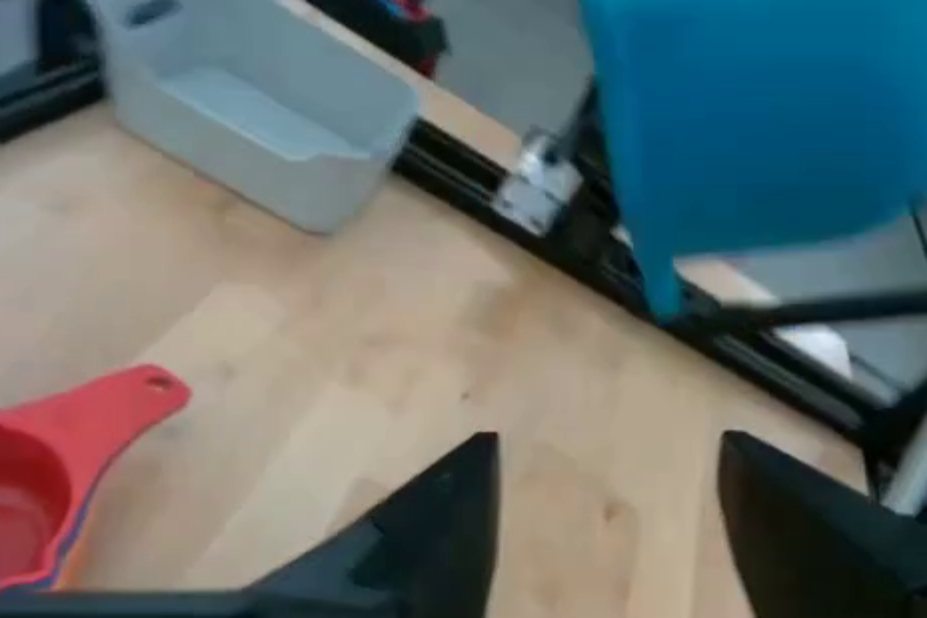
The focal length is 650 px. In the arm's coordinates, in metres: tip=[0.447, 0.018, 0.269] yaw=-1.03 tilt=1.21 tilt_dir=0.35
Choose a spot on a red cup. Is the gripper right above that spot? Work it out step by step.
Red cup: at (6, 491)
Spot straight below the gripper: below the picture
Gap right in the picture ~ -0.151 m
Gap up in the picture ~ 0.093 m
Picture right, in the arm's axes = (cos(yaw), sin(yaw)) = (cos(-1.03), sin(-1.03)) = (0.515, -0.857)
Picture up, in the arm's axes = (-sin(yaw), cos(yaw)) = (0.857, 0.515)
Move = gap right * picture right + gap up * picture up = -0.151 * (0.515, -0.857) + 0.093 * (0.857, 0.515) = (0.002, 0.177) m
New position = tip + move = (0.447, 0.018) + (0.002, 0.177) = (0.449, 0.195) m
Distance to move = sqrt(0.002**2 + 0.177**2) = 0.177 m
Lined up (within 0.02 m)? 0.177 >= 0.02, so no
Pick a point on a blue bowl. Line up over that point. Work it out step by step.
Blue bowl: at (784, 113)
Spot straight below the gripper: below the picture
Gap right in the picture ~ 0.017 m
Gap up in the picture ~ 0.063 m
Picture right, in the arm's axes = (cos(yaw), sin(yaw)) = (cos(-1.03), sin(-1.03)) = (0.515, -0.857)
Picture up, in the arm's axes = (-sin(yaw), cos(yaw)) = (0.857, 0.515)
Move = gap right * picture right + gap up * picture up = 0.017 * (0.515, -0.857) + 0.063 * (0.857, 0.515) = (0.063, 0.018) m
New position = tip + move = (0.447, 0.018) + (0.063, 0.018) = (0.510, 0.036) m
Distance to move = sqrt(0.063**2 + 0.018**2) = 0.066 m
Lined up to begin with (within 0.02 m)? 0.066 >= 0.02, so no
